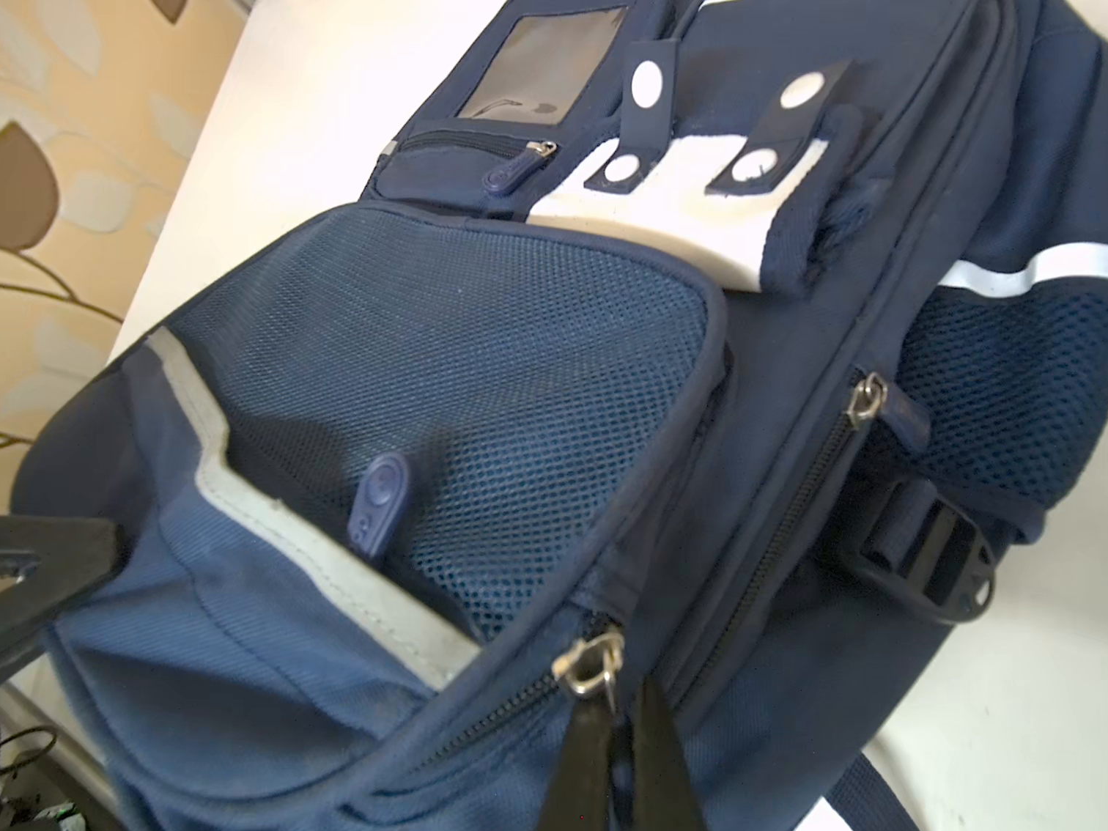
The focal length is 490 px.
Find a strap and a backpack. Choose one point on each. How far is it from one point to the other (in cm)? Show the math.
Strap: pixel (865, 801), depth: about 18.8 cm
Backpack: pixel (571, 478), depth: about 10.8 cm
Difference in the image plane: about 16.1 cm
Depth difference = 18.8 - 10.8 = 8.0 cm
Straight-line distance = sqrt(difference in the image plane^2 + depth difference^2) = sqrt(16.1^2 + 8.0^2) = 18.0 cm
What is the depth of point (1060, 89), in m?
0.18
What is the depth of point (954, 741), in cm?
18.9
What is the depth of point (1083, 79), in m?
0.17
